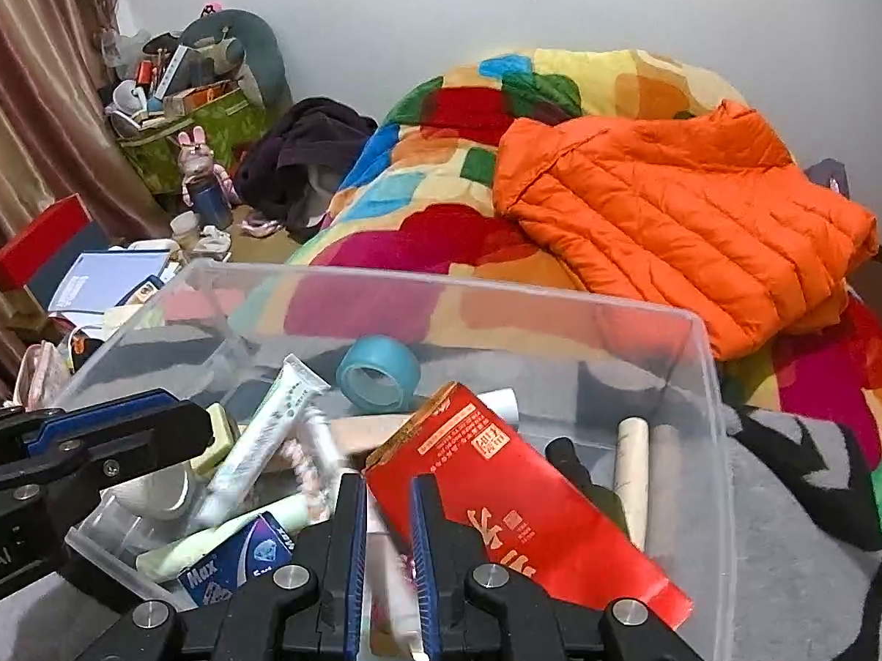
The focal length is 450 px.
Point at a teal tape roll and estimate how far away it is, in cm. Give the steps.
Pixel: (379, 372)
Endpoints: (335, 374), (420, 374)
Apparent size = 420 - 335 = 85 px
True size ~ 4.3 cm
Depth = focal length * true size / apparent size = 450 * 4.3 / 85 = 22.8 cm
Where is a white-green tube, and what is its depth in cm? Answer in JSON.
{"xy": [266, 435], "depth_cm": 19.3}
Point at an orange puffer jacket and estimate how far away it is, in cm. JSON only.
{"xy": [683, 200], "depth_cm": 35.3}
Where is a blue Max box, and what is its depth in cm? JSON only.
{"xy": [229, 566], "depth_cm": 16.2}
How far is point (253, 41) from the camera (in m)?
1.355
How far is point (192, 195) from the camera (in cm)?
102.4
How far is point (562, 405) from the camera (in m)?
0.205
